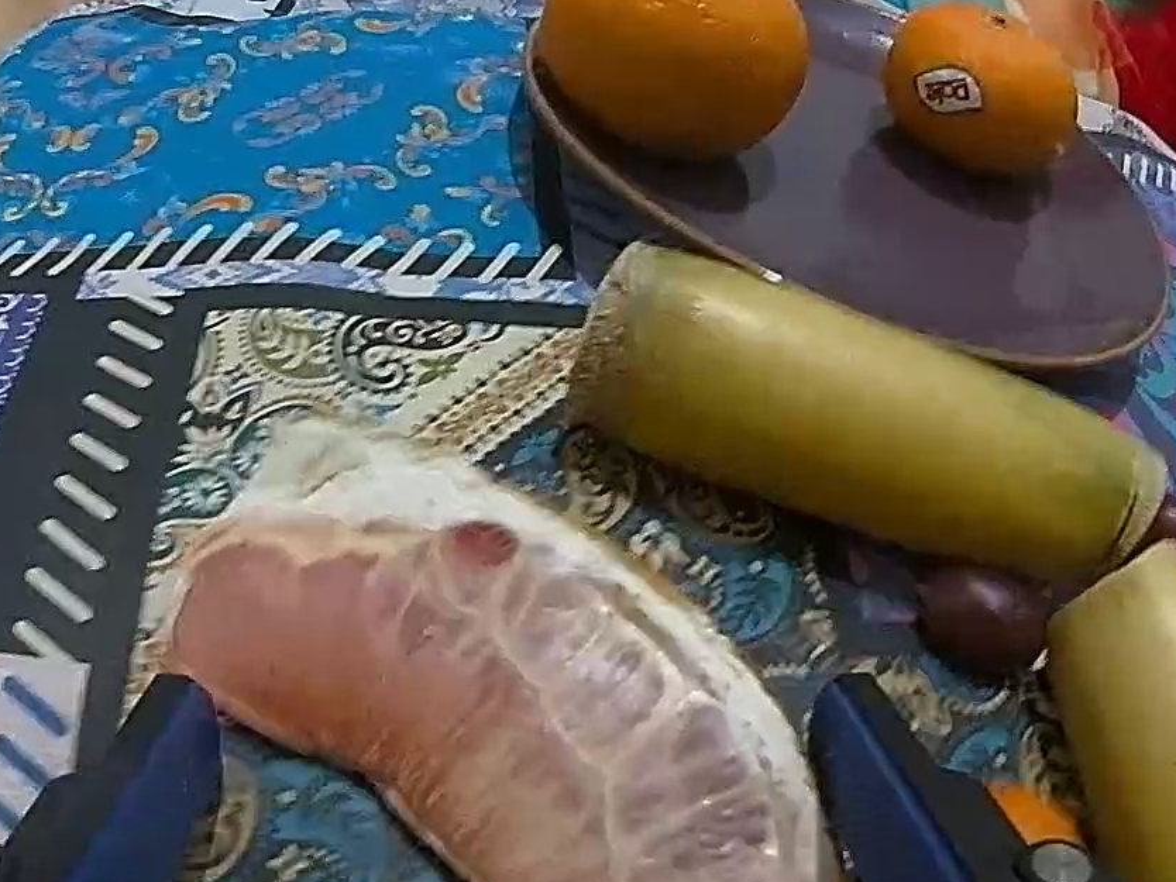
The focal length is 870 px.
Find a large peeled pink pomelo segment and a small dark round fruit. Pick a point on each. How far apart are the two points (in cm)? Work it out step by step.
Large peeled pink pomelo segment: at (526, 774), depth ≈ 10.9 cm
Small dark round fruit: at (984, 612), depth ≈ 13.5 cm
Offset across the image ≈ 8.2 cm
Depth offset = 13.5 - 10.9 = 2.6 cm
Straight-line distance = √(offset across the image² + depth offset²) = √(8.2² + 2.6²) = 8.6 cm
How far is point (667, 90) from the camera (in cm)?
18.0
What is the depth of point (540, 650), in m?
0.114
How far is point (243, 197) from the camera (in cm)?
19.0
